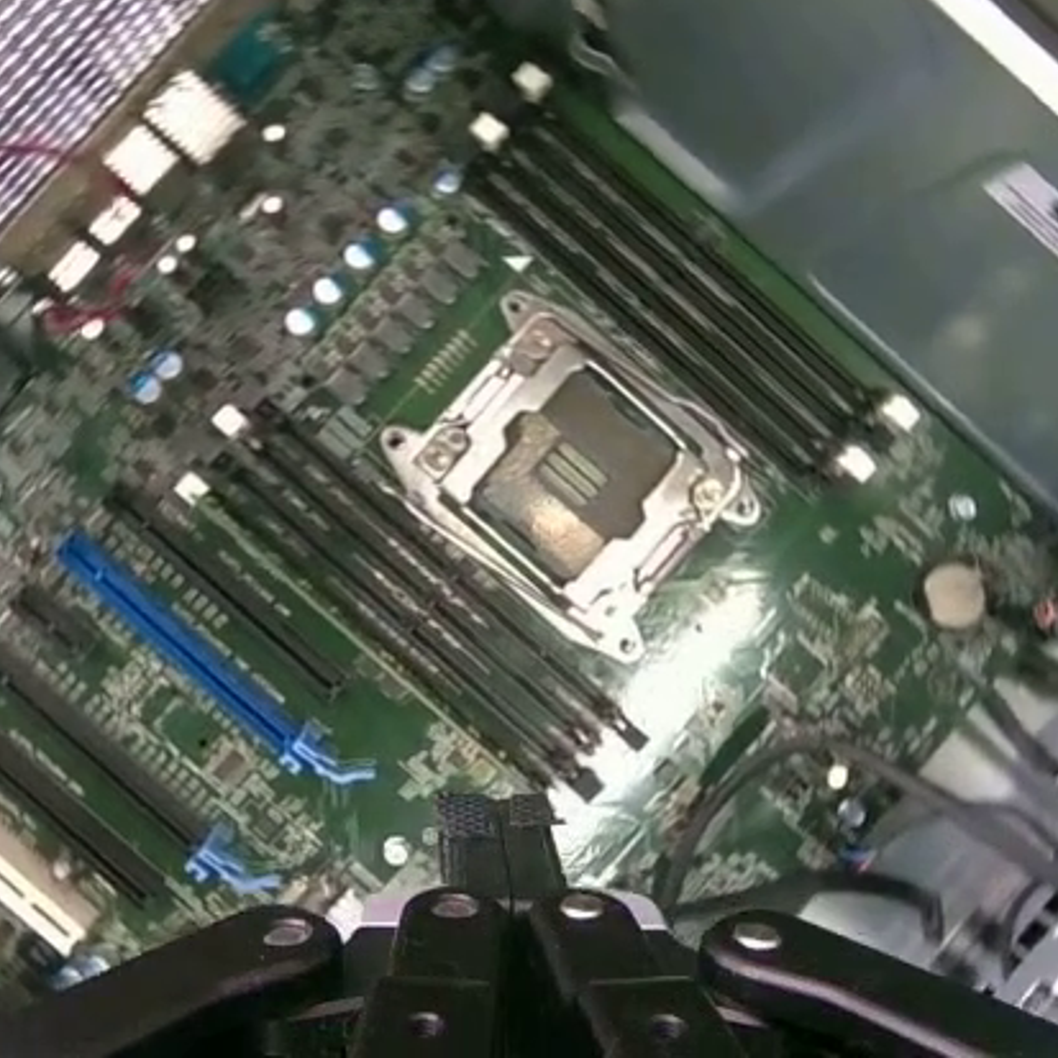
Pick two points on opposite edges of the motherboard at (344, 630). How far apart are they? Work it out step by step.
Physical span ≈ 31.7 cm
Opposite edges: (16, 995), (717, 216)
Span in the image = √((717 − 16)² + (995 − 216)²) = 1048 px
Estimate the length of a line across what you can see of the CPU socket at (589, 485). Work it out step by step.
Physical span ≈ 8.4 cm
Opposite edges: (467, 386), (680, 559)
Span in the image = √((680 − 467)² + (559 − 386)²) = 274 px
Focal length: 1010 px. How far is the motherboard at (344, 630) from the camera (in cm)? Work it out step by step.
Depth = focal length × physical span ÷ span in the image = 1010 × 31.7 ÷ 1048 = 30.6 cm
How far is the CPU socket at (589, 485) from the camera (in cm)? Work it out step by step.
Depth = focal length × physical span ÷ span in the image = 1010 × 8.4 ÷ 274 = 31.0 cm
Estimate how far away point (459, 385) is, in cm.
31.1
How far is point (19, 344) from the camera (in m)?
0.31
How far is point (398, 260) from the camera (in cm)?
31.2
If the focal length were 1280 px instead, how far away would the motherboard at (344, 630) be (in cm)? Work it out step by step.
Depth = focal length × physical span ÷ span in the image = 1280 × 31.7 ÷ 1048 = 38.7 cm
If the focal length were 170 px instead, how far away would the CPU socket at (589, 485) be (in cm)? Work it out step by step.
Depth = focal length × physical span ÷ span in the image = 170 × 8.4 ÷ 274 = 5.2 cm
